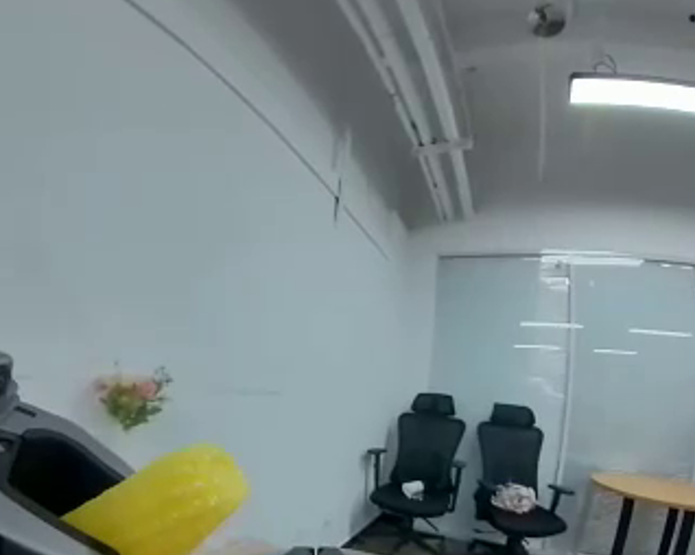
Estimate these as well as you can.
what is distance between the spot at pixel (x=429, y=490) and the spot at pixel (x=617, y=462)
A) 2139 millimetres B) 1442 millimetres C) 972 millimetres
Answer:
B) 1442 millimetres
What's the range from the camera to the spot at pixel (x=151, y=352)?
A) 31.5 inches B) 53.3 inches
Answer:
A) 31.5 inches
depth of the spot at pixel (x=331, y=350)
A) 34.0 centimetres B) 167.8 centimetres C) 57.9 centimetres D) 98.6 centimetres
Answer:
B) 167.8 centimetres
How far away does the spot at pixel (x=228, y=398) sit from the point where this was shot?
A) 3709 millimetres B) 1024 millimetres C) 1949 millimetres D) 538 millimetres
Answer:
B) 1024 millimetres
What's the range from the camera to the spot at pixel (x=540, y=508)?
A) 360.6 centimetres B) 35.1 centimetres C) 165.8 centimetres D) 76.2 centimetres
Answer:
C) 165.8 centimetres
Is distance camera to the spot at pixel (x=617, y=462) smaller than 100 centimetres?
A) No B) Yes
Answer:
A) No
